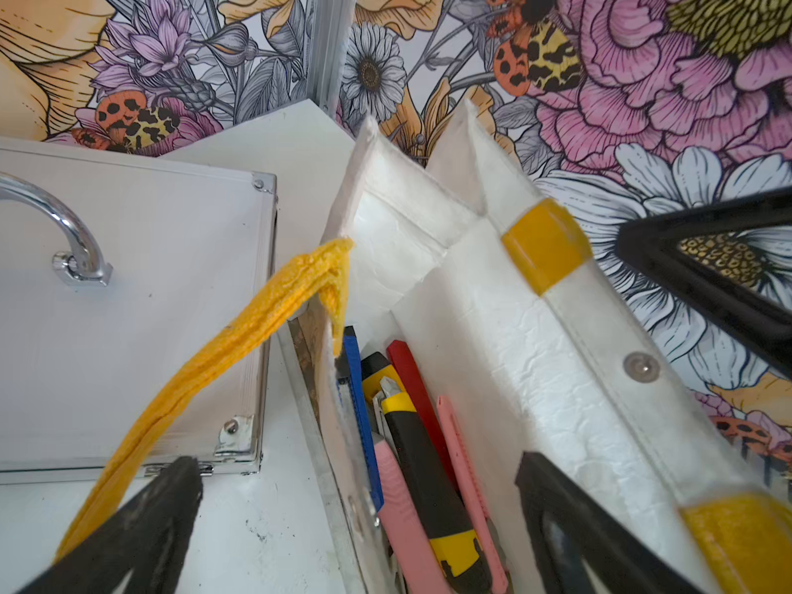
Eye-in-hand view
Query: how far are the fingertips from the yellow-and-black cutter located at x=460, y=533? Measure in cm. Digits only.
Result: 21.4
